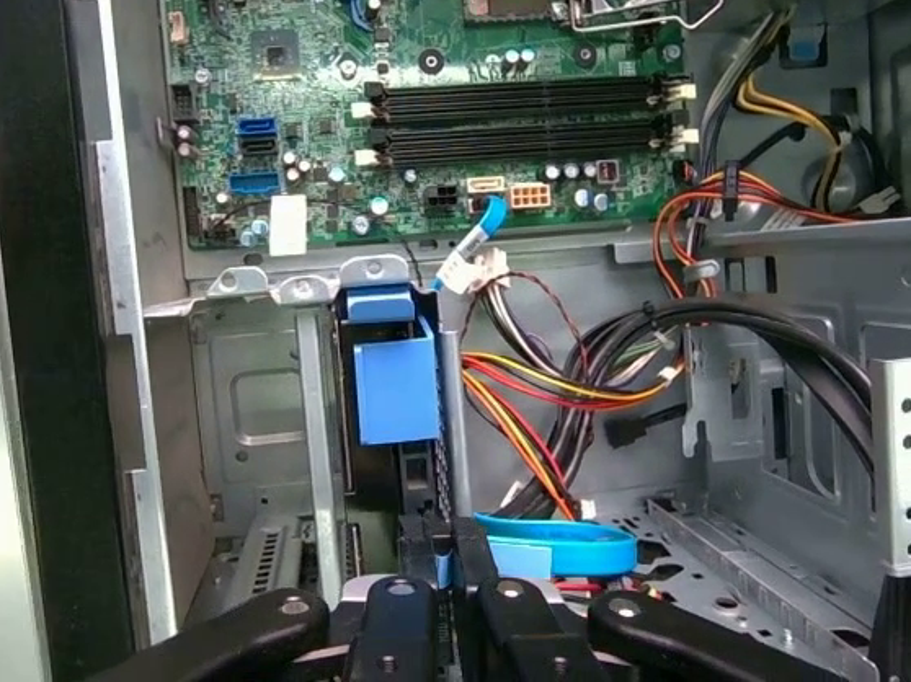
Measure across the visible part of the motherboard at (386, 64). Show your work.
Physical size ≈ 24.7 cm
Edge pixels: (169, 76), (681, 50)
Size in the image = √((681 - 169)² + (76 - 50)²) = 513 px
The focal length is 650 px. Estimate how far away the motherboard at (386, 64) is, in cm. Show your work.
Depth = focal length × physical size / size in the image = 650 × 24.7 / 513 = 31.3 cm
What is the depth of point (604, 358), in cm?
28.2
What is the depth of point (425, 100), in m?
0.30
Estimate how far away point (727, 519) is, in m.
0.32
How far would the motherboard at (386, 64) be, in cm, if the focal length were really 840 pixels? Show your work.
Depth = focal length × physical size / size in the image = 840 × 24.7 / 513 = 40.4 cm
